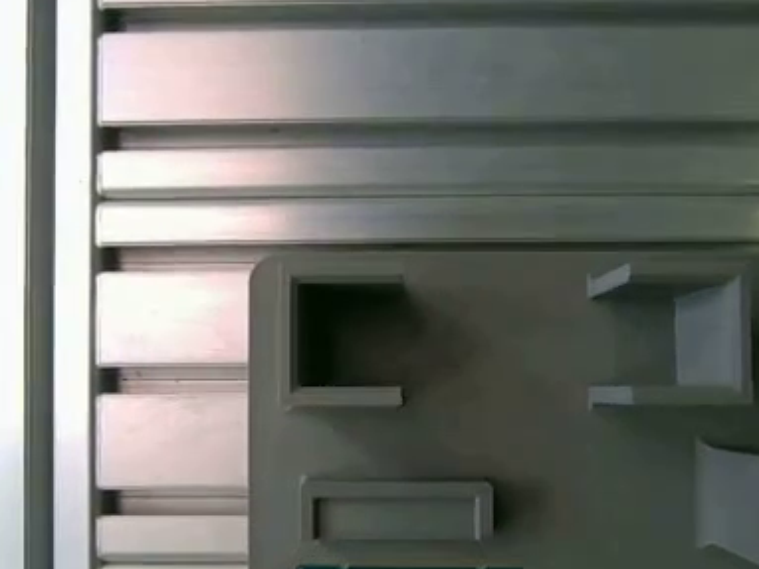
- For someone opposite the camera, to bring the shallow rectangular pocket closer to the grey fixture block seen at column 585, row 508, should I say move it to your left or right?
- left
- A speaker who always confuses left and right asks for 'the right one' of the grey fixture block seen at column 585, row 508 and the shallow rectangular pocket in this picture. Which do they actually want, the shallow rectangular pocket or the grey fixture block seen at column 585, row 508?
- the shallow rectangular pocket
